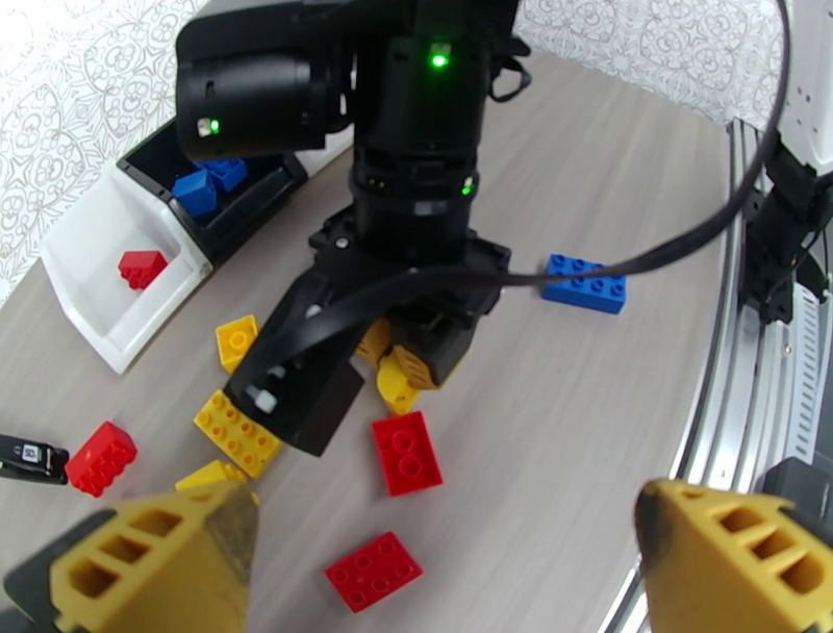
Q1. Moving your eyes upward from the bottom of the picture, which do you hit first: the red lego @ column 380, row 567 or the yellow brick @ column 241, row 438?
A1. the red lego

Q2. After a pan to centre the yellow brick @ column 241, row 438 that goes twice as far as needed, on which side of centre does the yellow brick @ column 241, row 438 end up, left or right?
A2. right

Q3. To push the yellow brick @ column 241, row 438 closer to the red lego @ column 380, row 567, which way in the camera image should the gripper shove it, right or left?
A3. right

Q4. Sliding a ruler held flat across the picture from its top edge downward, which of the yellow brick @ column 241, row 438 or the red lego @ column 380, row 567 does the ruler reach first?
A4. the yellow brick

